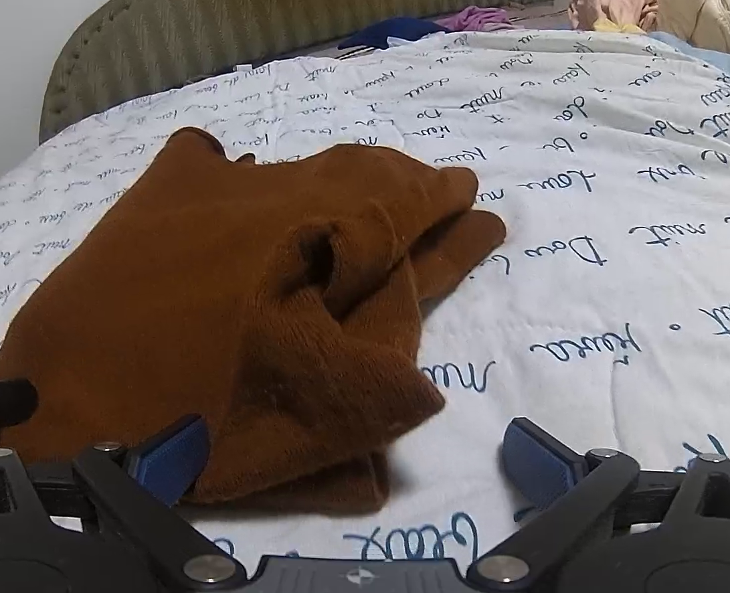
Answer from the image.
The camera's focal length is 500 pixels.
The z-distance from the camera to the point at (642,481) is 8.0 cm.
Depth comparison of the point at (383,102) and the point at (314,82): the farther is the point at (314,82).
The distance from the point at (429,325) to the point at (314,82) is 48.8 cm.
